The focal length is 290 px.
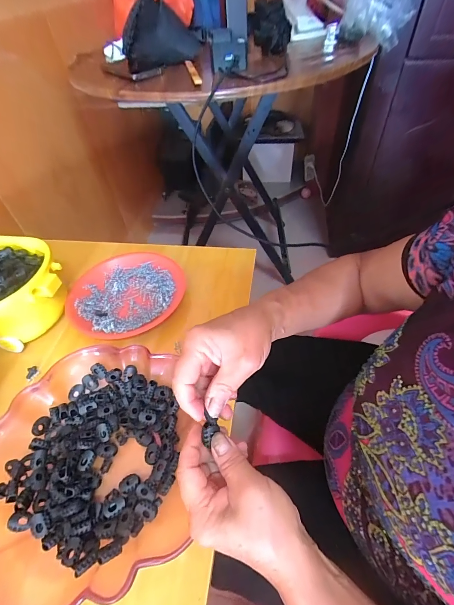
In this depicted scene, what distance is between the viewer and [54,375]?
0.374m

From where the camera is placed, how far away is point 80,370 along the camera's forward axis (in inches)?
15.20

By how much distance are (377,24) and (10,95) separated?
1.146m

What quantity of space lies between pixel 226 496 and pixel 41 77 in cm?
137.4

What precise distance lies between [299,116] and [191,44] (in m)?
0.722

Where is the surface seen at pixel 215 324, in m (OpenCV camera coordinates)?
(-0.010, 0.020, 0.258)

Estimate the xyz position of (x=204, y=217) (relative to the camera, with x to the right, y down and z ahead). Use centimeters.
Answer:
(-10.9, -41.8, 147.2)

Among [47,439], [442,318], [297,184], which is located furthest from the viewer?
[297,184]

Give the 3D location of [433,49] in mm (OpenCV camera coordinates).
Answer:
(494, -605, 722)

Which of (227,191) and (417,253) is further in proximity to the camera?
(227,191)

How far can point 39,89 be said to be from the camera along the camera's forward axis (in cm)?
106.8

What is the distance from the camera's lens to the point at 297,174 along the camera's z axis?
4.769 ft

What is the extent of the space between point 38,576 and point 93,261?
515 mm

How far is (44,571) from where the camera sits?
0.260 m

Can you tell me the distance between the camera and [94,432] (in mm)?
355

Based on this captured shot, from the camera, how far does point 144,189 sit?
5.241ft

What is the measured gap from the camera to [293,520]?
20.8 centimetres

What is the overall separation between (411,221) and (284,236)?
55.5cm

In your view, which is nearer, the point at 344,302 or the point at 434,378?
the point at 434,378

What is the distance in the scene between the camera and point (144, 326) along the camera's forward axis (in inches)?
18.14

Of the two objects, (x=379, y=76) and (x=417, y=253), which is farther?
(x=379, y=76)

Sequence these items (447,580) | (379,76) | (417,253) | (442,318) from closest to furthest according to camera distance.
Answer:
(447,580) → (442,318) → (417,253) → (379,76)

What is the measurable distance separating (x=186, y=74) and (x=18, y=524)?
81.9 centimetres
